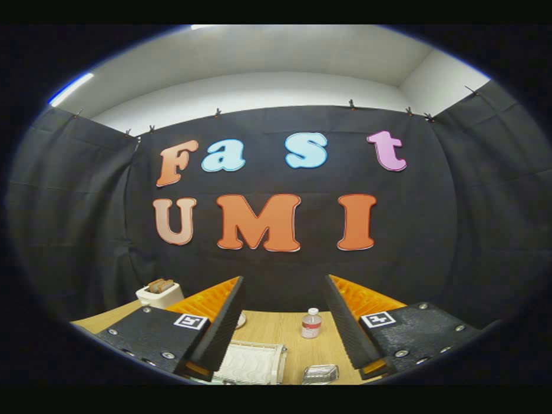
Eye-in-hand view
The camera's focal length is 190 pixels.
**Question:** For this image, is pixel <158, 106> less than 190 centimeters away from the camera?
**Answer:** Yes.

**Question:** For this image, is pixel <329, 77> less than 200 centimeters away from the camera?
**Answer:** Yes.

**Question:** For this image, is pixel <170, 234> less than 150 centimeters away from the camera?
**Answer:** Yes.

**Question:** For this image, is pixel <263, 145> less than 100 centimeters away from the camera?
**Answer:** Yes.

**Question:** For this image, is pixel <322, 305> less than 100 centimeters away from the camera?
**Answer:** Yes.

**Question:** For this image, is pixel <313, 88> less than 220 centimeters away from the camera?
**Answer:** Yes.

